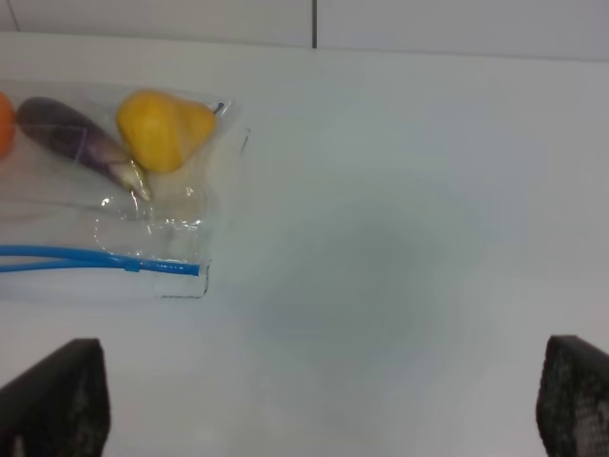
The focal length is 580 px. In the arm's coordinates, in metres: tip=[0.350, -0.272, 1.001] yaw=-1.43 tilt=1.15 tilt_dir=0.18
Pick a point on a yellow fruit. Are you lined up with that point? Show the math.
Yellow fruit: pixel (164, 128)
Going straight down, the gripper lands: below the picture
Gap right in the picture ≈ -0.132 m
Gap up in the picture ≈ 0.357 m
Picture right, in the arm's axes = (cos(yaw), sin(yaw)) = (cos(-1.43), sin(-1.43)) = (0.140, -0.990)
Picture up, in the arm's axes = (-sin(yaw), cos(yaw)) = (0.990, 0.140)
Move = gap right × picture right + gap up × picture up = -0.132 × (0.140, -0.990) + 0.357 × (0.990, 0.140) = (0.335, 0.181) m
New position = tip + move = (0.350, -0.272) + (0.335, 0.181) = (0.685, -0.091) m
Length of the move = √(0.335² + 0.181²) = 0.381 m
Lined up (within 0.02 m)? 0.381 ≥ 0.02, so no
